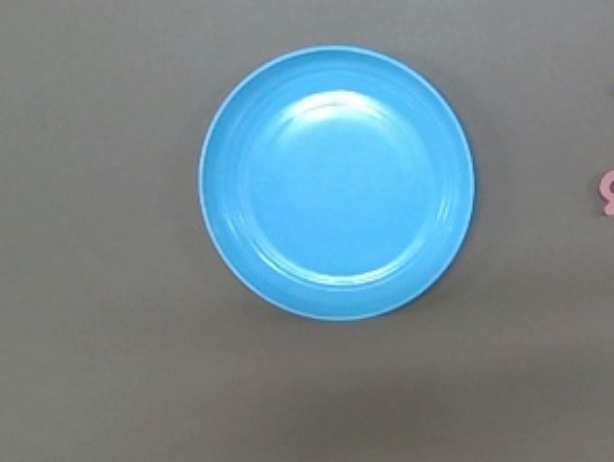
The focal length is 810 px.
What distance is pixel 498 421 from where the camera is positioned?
24.28 inches

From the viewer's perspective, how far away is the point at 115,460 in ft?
2.174

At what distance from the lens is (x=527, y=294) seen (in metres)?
0.600

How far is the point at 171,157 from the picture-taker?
620mm

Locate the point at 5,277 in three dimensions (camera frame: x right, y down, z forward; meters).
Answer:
(-0.229, 0.036, 0.651)

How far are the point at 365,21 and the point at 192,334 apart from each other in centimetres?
27.0

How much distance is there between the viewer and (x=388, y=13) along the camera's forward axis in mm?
584

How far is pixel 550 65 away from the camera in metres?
0.573

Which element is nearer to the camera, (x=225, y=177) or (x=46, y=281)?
(x=225, y=177)

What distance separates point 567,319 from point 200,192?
0.290 meters

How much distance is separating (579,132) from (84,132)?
36.7 centimetres

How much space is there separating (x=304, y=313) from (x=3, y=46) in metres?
0.294

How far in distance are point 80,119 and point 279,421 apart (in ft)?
0.900

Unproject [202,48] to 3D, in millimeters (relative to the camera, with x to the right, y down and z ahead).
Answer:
(-74, -132, 605)

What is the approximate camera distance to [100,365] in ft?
2.139

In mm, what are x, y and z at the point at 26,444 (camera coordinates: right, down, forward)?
(-222, 171, 670)

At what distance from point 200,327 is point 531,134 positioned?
0.957 feet

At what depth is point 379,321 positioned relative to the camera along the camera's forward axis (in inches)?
24.32

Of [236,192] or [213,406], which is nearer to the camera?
[236,192]

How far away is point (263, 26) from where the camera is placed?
1.959 ft

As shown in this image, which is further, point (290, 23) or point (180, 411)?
point (180, 411)
